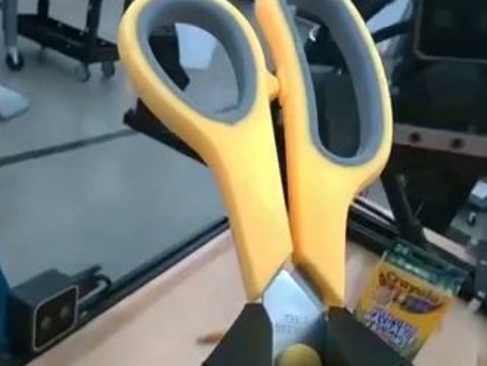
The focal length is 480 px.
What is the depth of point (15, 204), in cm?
205.3
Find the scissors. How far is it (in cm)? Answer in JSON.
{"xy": [284, 236], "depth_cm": 11.0}
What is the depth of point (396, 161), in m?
0.266
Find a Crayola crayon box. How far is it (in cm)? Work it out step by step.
Position in the image: (410, 289)
Edges: (369, 281), (443, 318)
Apparent size = √((443 − 369)² + (318 − 281)²) = 83 px
True size ≈ 7.4 cm
Distance = focal length × true size / apparent size = 480 × 7.4 / 83 = 42.8 cm
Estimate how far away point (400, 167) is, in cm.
26.9
